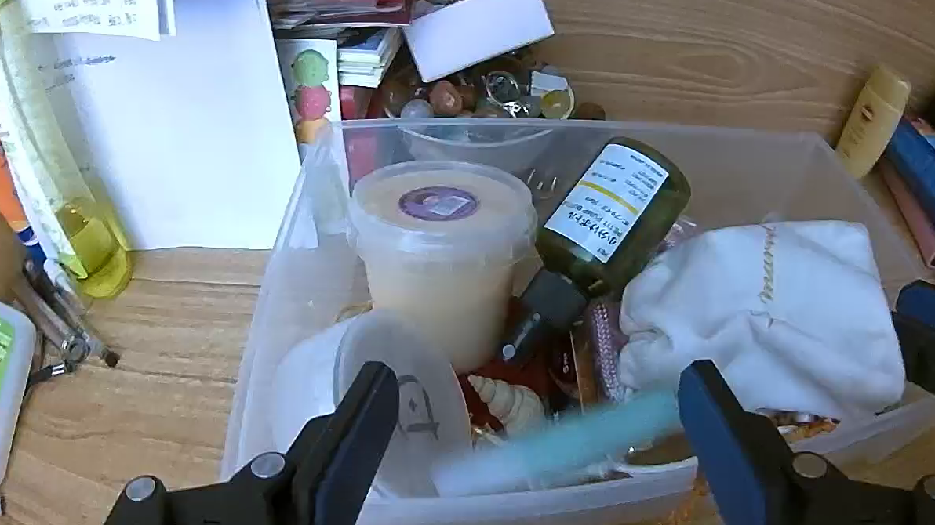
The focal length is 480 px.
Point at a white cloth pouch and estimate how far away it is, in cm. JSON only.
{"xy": [786, 305], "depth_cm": 13.5}
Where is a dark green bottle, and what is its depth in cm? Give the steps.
Position in the image: (608, 228)
Opposite edges: (507, 359), (662, 155)
Span in the image = √((662 − 507)² + (359 − 155)²) = 256 px
Actual span ≈ 9.3 cm
Depth = focal length × actual span ÷ span in the image = 480 × 9.3 ÷ 256 = 17.4 cm
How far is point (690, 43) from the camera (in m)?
0.309
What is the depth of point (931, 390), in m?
0.104
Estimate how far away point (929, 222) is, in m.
0.290
